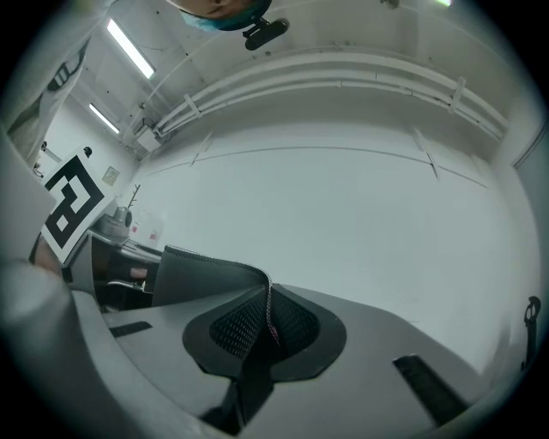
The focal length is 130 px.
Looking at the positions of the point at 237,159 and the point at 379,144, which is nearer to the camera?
the point at 379,144

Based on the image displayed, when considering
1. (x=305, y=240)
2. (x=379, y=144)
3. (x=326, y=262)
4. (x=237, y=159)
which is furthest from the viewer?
(x=237, y=159)

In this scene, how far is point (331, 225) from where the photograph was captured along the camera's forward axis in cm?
64.8

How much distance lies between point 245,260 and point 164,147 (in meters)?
3.311

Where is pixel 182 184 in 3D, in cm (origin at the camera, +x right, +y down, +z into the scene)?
(-100.3, -38.0, 121.2)

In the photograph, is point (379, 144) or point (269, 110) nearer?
point (379, 144)

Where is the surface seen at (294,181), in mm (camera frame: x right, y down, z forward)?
(132, -248, 811)

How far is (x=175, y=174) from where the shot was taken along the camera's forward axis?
137.1 centimetres

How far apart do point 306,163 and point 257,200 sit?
42.5 centimetres

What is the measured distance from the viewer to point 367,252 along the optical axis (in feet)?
1.781

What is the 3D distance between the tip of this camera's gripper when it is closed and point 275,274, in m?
0.580

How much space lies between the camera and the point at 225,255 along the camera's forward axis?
0.751m

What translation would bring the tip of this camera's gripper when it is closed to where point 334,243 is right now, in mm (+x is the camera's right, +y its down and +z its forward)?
(312, 70, 502)

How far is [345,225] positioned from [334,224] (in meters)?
0.055

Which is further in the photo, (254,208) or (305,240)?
(254,208)

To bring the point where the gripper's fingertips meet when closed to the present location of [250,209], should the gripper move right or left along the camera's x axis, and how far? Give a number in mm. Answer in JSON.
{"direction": "left", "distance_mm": 144}

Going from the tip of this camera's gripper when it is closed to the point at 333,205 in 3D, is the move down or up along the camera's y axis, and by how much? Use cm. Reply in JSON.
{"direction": "up", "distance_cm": 13.2}

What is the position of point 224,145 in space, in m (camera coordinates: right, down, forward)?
(-0.547, -0.815, 1.252)

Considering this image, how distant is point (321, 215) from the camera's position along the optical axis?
0.683 m

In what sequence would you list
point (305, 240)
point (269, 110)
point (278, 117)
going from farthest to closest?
point (269, 110)
point (278, 117)
point (305, 240)

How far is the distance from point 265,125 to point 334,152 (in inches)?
32.22

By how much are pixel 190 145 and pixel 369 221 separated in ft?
7.598

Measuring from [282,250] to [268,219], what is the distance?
0.209m

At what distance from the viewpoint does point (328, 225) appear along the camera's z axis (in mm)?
650

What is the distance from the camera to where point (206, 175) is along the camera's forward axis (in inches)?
44.20

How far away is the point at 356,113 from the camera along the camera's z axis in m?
0.933

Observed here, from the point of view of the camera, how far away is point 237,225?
0.808 m
